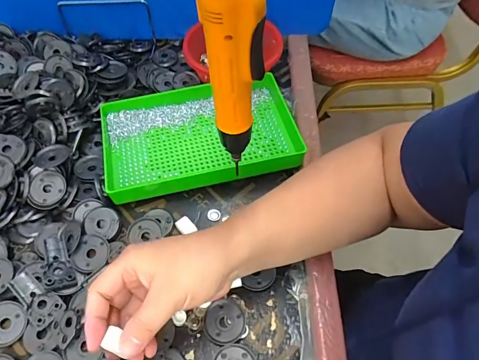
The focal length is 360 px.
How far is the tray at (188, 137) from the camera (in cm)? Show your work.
Endpoints: (103, 162), (296, 122)
True size ≈ 26.1 cm
Apparent size = √((296 − 103)² + (162 − 122)²) = 197 px
Distance = focal length × true size ÷ apparent size = 360 × 26.1 ÷ 197 = 47.7 cm
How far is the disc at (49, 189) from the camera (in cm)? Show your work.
Endpoints: (28, 189), (66, 189)
True size ≈ 4.6 cm
Apparent size = 66 − 28 = 38 px
Distance = focal length × true size ÷ apparent size = 360 × 4.6 ÷ 38 = 43.6 cm
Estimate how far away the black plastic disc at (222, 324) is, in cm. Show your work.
Endpoints: (225, 298), (225, 344)
True size ≈ 4.6 cm
Apparent size = 344 − 298 = 46 px
Distance = focal length × true size ÷ apparent size = 360 × 4.6 ÷ 46 = 36.0 cm
